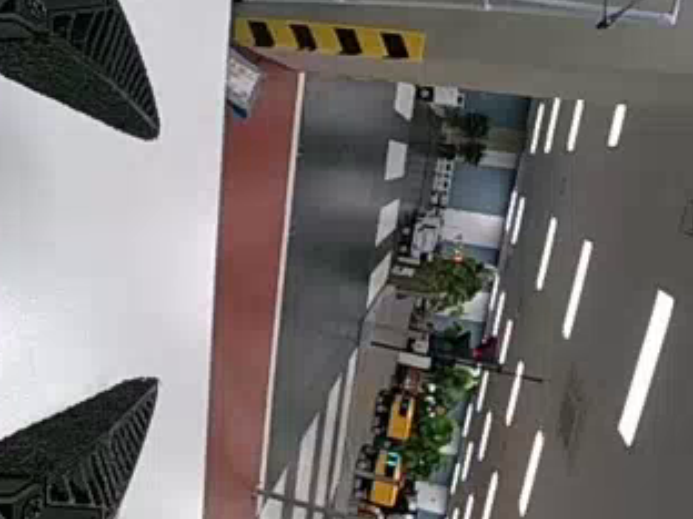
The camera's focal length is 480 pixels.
Could you estimate how far pixel 578,209 is from the camera? Tell me briefly.
Looks like 6.56 metres.
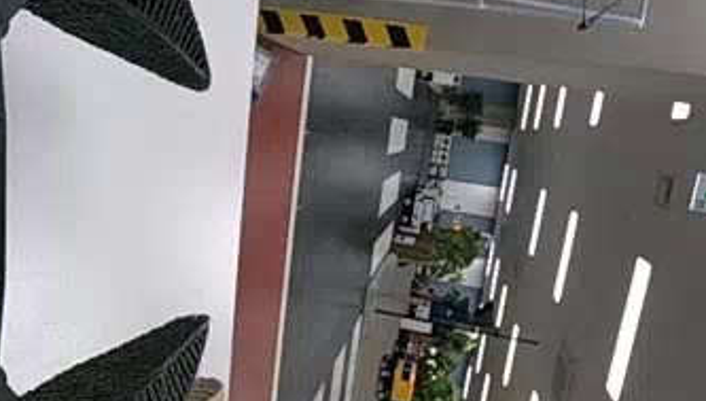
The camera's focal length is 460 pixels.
Could you estimate how far pixel 403,22 is from the camera? Tell me briefly.
Looks like 1.89 metres.
